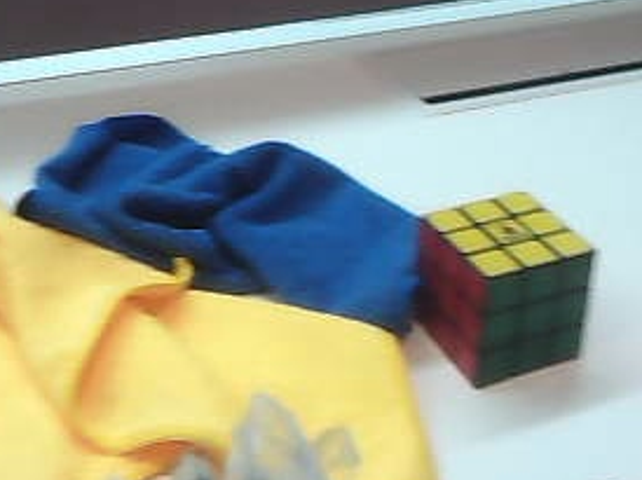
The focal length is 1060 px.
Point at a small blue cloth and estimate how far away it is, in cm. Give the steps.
Pixel: (268, 221)
Edges: (208, 286), (240, 151)
Size in the image = sqrt((240 - 208)^2 + (286 - 151)^2) = 139 px
Physical size ≈ 7.2 cm
Distance from the camera = focal length * physical size / size in the image = 1060 * 7.2 / 139 = 54.9 cm
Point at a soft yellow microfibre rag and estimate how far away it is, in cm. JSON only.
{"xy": [17, 366], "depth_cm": 46.0}
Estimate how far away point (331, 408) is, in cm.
43.8
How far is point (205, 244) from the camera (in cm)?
51.2
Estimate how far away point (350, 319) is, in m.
0.473
